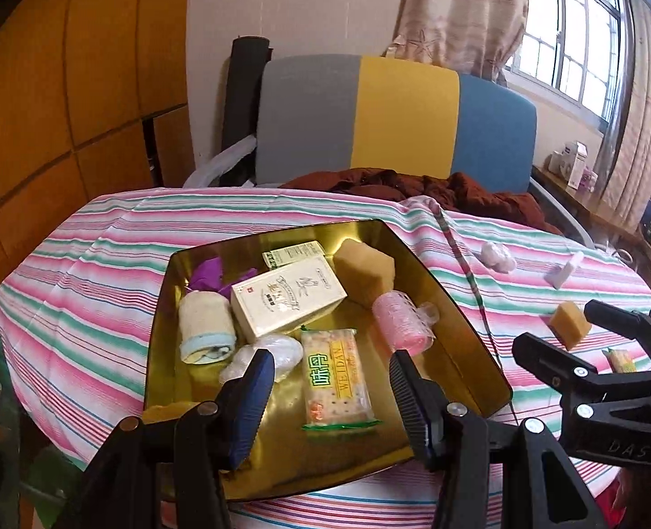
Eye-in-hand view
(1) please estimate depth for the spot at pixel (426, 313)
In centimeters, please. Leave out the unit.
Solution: 27.3
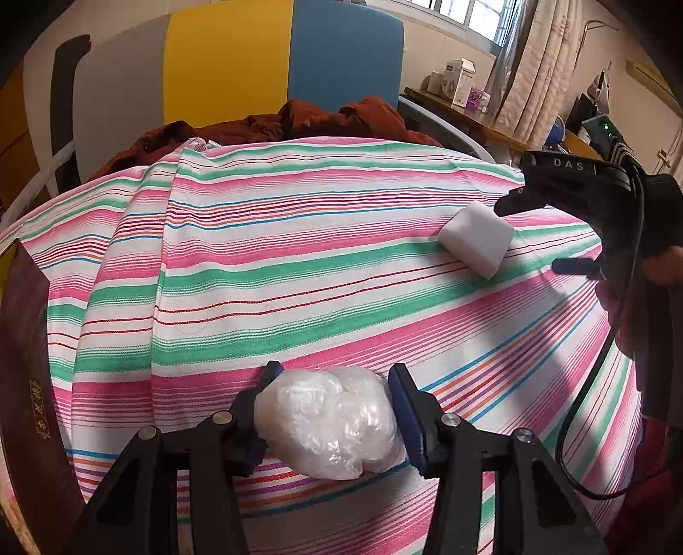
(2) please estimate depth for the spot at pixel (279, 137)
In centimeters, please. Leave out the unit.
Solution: 50.5
